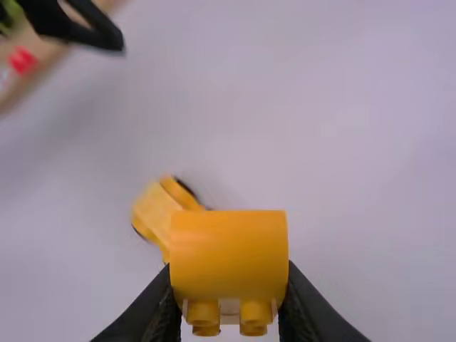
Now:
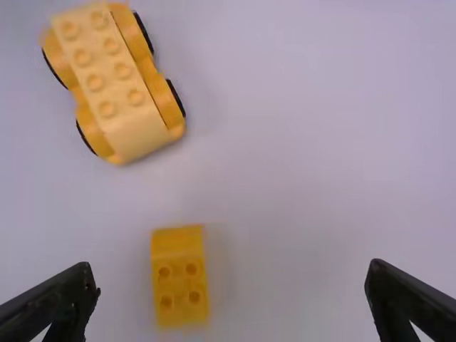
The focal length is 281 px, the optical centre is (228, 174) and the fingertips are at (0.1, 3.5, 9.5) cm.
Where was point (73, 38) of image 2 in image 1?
[147, 212]
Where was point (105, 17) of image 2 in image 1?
[160, 192]
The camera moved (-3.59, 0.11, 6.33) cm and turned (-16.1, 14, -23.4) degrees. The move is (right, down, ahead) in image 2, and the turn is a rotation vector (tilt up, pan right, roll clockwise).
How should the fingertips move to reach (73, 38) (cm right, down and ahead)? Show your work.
Match in image 1: (147, 212)
Lens distortion: small
Corrected for the turn = (147, 212) rotated by (16.1, -14, 23.4) degrees = (71, 79)
Shift in y = 79 - 38 = 41 px
Pixels from centre = 79 - 174 = -95 px
Depth = (focal length * move down - pixels from centre * move ahead) / shift = (281 * 0.11 - (-95) * 6.33) / 41 = (30.91 - (-601.35)) / 41 = 632.26 / 41 = 15.4 cm
Right of the camera ~ -8.7 cm
Down from the camera ~ -7.5 cm
From the fingertips = (right, down, depth) - fingertips = (-8.7, -7.5, 15.4) - (0.1, 3.5, 9.5) = (-8.8, -11.0, 5.9) cm
If I closed now, would that point be between the fingertips? no
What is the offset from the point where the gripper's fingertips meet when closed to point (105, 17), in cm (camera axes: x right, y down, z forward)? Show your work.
Match in image 1: (160, 192)
Lens distortion: small
Corrected for the turn = (160, 192) rotated by (16.1, -14, 23.4) degrees = (94, 63)
Shift in y = 63 - 17 = 46 px
Pixels from centre = 63 - 174 = -111 px
Depth = (focal length * move down - pixels from centre * move ahead) / shift = (281 * 0.11 - (-111) * 6.33) / 46 = (30.91 - (-702.63)) / 46 = 733.54 / 46 = 15.9 cm
Right of the camera ~ -7.1 cm
Down from the camera ~ -9.0 cm
From the fingertips = (right, down, depth) - fingertips = (-7.1, -9.0, 15.9) - (0.1, 3.5, 9.5) = (-7.2, -12.5, 6.4) cm
If I closed now, would that point be between the fingertips? no
